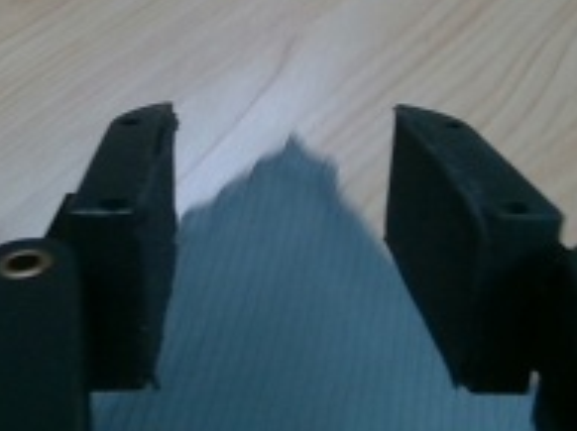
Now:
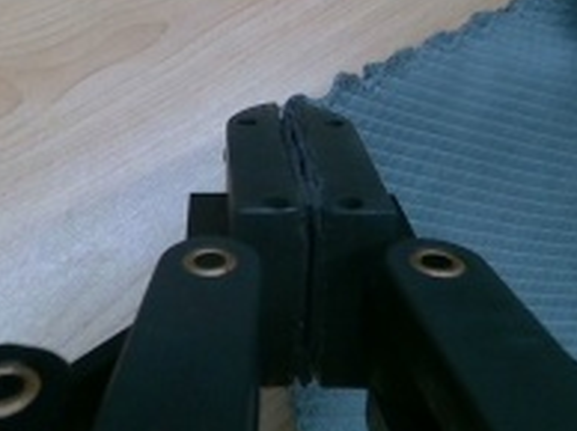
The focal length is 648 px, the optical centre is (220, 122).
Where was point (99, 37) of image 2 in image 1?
out of view
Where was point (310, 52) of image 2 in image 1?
[107, 69]
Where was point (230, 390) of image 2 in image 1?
on the gripper
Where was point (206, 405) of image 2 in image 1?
on the gripper
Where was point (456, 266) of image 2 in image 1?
on the gripper
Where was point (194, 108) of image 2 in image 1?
out of view
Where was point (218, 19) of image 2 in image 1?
out of view
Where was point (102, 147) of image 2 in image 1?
out of view
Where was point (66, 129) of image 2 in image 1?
out of view
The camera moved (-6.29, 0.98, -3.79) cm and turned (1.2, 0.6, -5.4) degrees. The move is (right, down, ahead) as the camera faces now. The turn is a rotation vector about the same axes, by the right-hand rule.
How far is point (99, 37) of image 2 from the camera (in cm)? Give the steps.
Same point in image 1: out of view, so can't triangulate
Depth ~ 20.9 cm
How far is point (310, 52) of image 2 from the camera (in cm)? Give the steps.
Same point in image 1: (107, 69)
Lens distortion: small
With the camera's turn undone = (107, 69) rotated by (-1.2, -0.6, 5.4) degrees = (105, 72)
Shift in x = 105 - 310 = -205 px
Pixels from centre = 105 - 220 = -115 px
Depth = (focal length * move right - pixels from centre * move ahead) / shift = (648 * (-6.29) - (-115) * (-3.79)) / (-205) = (-4075.92 - 435.85) / (-205) = -4511.77 / (-205) = 22.0 cm
